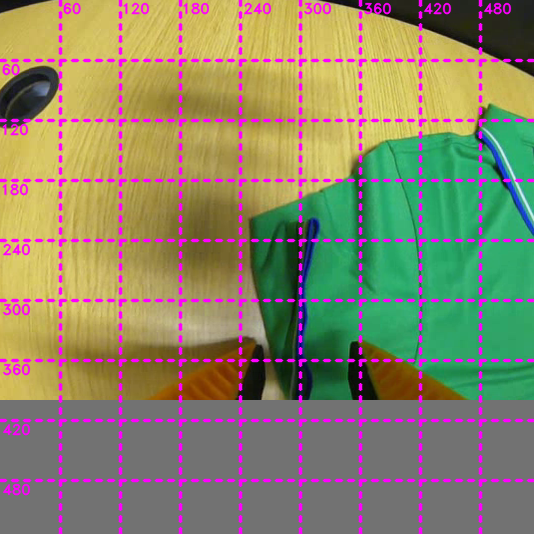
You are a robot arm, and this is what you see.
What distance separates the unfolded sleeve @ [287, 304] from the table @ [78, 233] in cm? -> 10.9 cm
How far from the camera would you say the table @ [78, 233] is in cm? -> 13.7 cm
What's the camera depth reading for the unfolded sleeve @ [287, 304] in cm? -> 13.9 cm
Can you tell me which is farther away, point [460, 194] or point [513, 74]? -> point [513, 74]
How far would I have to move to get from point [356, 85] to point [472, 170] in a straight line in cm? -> 10.3 cm
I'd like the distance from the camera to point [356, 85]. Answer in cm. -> 19.5 cm
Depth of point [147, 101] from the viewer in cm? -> 16.8 cm
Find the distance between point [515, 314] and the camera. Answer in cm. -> 15.2 cm
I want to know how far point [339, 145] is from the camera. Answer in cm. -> 17.6 cm
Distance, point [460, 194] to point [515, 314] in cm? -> 10.4 cm
